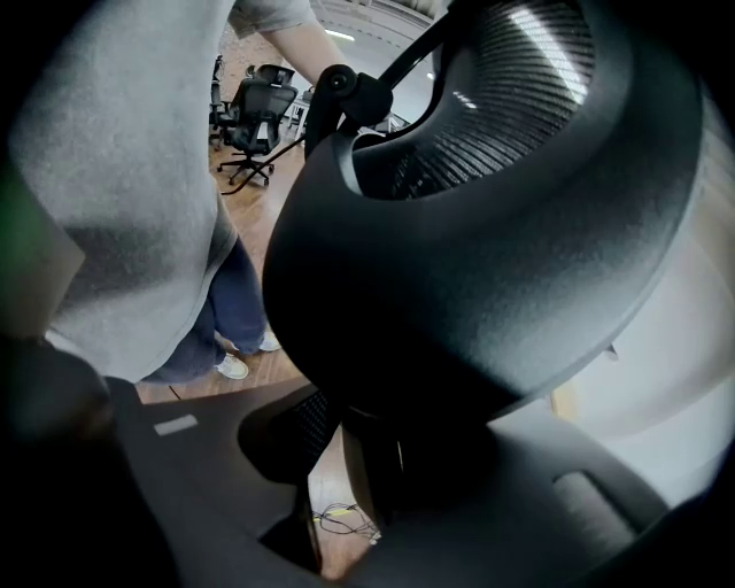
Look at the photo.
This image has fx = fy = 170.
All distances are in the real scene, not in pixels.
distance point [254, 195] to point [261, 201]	11 cm.
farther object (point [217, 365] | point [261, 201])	Point [261, 201].
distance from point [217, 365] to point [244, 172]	180 cm.
